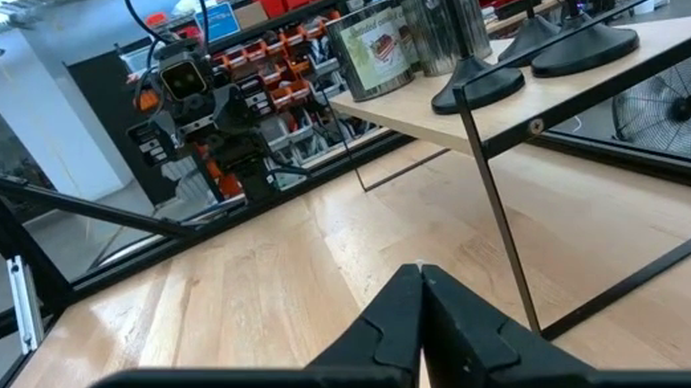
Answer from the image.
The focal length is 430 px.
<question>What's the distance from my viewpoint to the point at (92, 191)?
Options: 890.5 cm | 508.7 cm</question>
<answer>508.7 cm</answer>
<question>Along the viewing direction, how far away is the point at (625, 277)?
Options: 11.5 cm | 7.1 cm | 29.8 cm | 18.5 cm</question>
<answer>29.8 cm</answer>
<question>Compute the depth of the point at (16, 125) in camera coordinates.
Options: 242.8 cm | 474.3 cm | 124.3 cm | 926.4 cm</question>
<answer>474.3 cm</answer>
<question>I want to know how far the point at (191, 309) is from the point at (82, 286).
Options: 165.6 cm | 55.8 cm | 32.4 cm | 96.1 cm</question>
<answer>32.4 cm</answer>
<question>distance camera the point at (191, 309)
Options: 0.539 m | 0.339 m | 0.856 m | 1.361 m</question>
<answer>0.539 m</answer>
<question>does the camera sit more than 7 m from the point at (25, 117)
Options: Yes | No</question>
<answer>No</answer>
